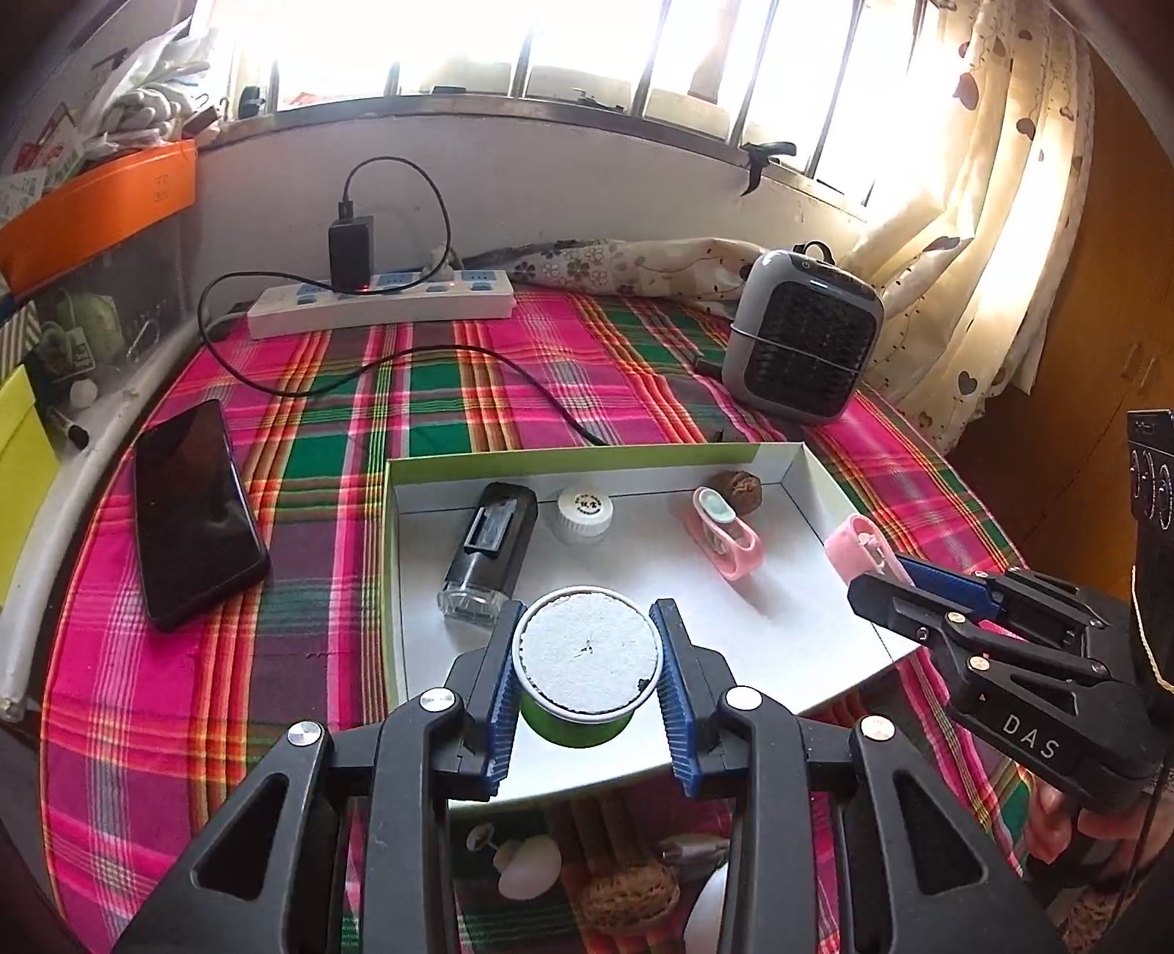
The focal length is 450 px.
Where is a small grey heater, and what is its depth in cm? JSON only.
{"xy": [808, 345], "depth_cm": 30.3}
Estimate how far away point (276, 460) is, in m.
0.220
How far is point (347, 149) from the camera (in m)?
0.320
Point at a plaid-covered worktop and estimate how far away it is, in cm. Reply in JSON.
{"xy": [243, 704], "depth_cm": 12.9}
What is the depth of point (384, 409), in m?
0.270
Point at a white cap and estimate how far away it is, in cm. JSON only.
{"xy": [585, 514], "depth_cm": 20.9}
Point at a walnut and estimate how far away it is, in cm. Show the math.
Position in the image: (739, 486)
Edge pixels: (721, 471), (758, 507)
Span in pixels = √((758 − 721)² + (507 − 471)²) = 52 px
Actual span ≈ 2.9 cm
Distance = focal length × actual span ÷ span in pixels = 450 × 2.9 ÷ 52 = 25.1 cm
